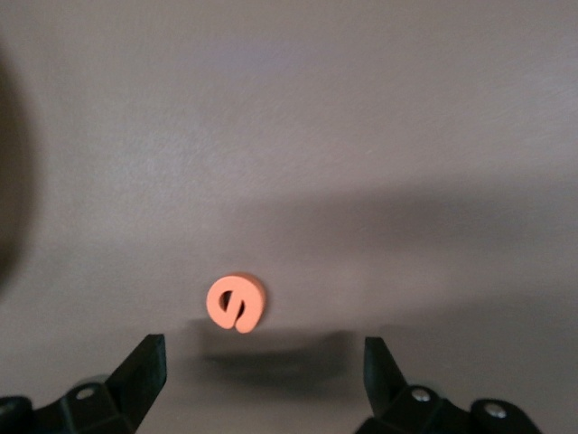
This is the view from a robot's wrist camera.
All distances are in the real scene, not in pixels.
The estimated distance from pixel (138, 379) to pixel (91, 344) is 0.070 m.
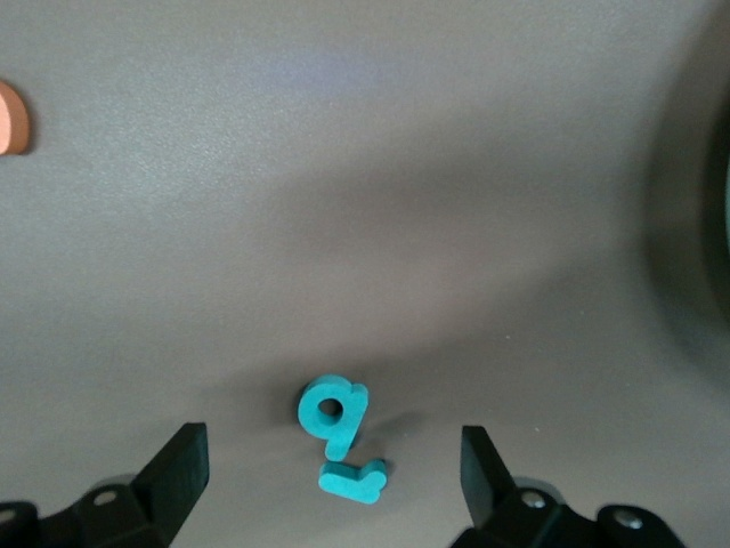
The estimated distance from pixel (257, 440) to pixel (280, 384) is 0.028 m.
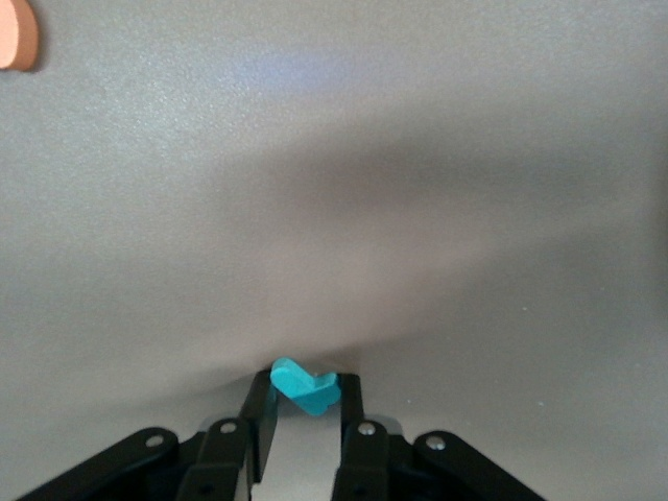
The estimated distance from pixel (188, 401) to pixel (115, 223) is 0.074 m.
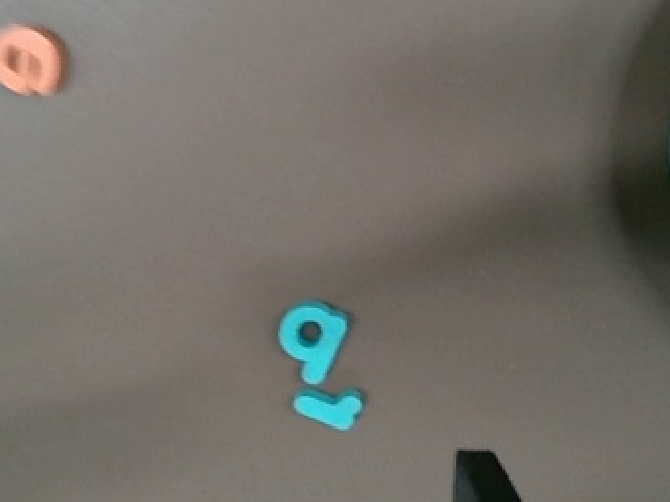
The estimated distance from pixel (121, 43) to pixel (458, 72) is 0.130 m.
